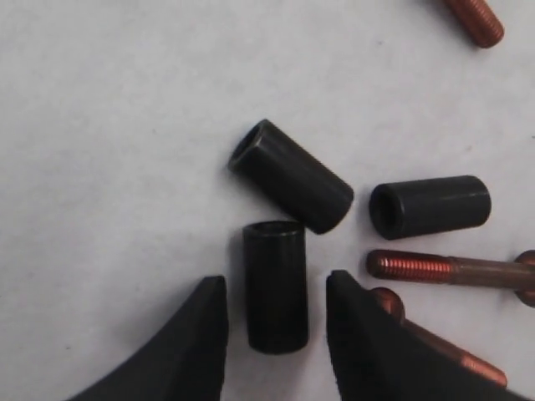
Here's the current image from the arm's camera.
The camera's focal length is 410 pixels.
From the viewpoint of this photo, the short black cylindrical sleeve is 108 mm away.
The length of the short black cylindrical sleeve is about 35 mm.
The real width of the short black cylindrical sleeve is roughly 17 mm.
